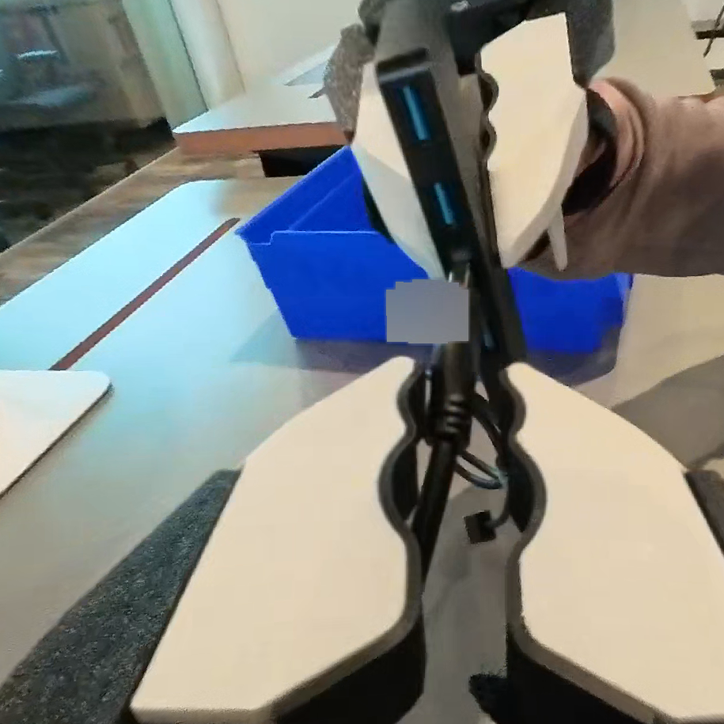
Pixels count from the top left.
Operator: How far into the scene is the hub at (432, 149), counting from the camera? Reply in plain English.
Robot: Its depth is about 12.9 centimeters.
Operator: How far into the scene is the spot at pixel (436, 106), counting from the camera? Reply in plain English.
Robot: Its depth is about 12.2 centimeters.
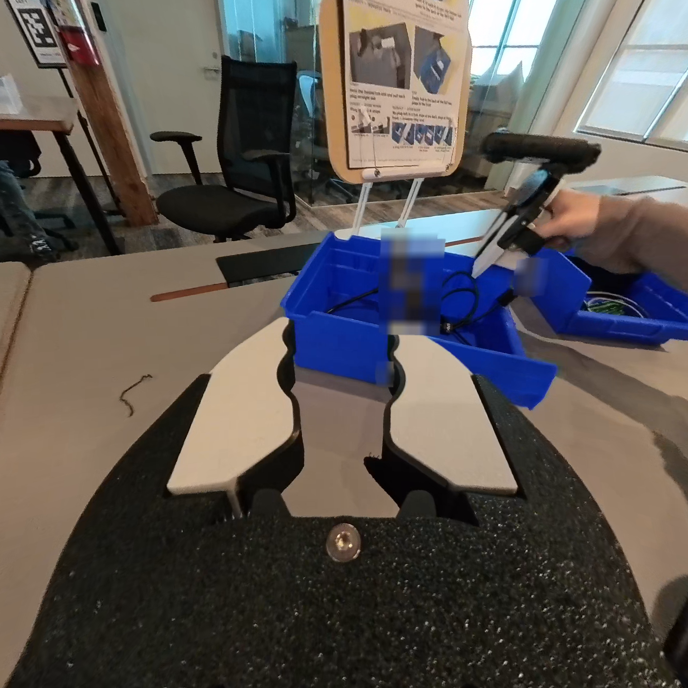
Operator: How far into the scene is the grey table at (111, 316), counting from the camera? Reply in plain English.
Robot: Its depth is about 41.1 centimeters.
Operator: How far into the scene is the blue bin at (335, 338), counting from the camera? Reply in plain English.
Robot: Its depth is about 31.8 centimeters.
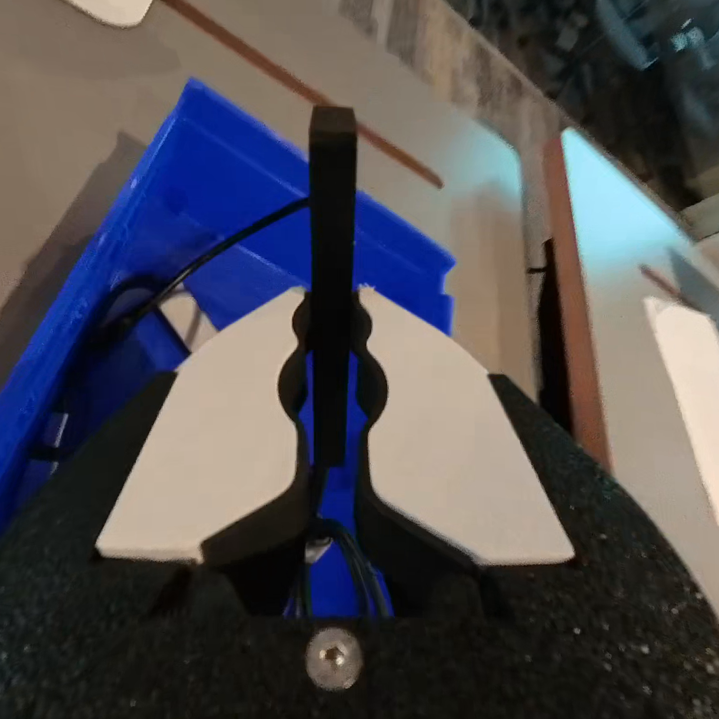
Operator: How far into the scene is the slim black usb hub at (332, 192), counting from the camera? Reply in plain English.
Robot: Its depth is about 10.2 centimeters.
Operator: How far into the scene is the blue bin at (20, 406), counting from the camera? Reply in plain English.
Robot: Its depth is about 17.1 centimeters.
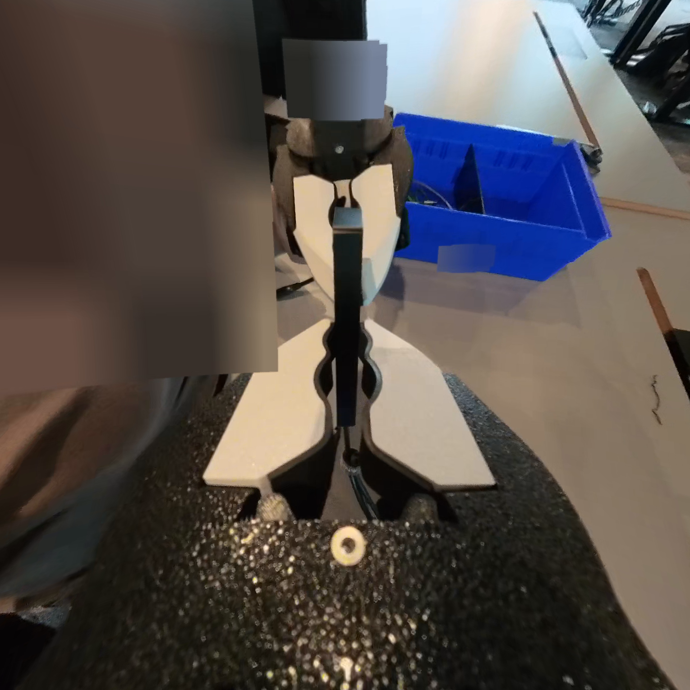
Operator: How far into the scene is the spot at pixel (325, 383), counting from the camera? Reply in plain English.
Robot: Its depth is about 10.1 centimeters.
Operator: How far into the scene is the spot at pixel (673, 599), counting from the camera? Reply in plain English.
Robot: Its depth is about 27.4 centimeters.
